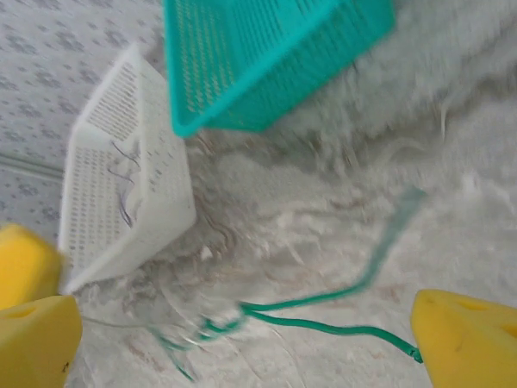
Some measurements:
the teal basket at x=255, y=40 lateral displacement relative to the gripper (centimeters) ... 2 right
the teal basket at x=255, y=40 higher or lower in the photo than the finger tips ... higher
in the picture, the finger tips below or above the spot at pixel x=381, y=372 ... above
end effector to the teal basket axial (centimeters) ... 44
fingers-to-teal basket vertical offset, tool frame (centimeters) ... 5 up
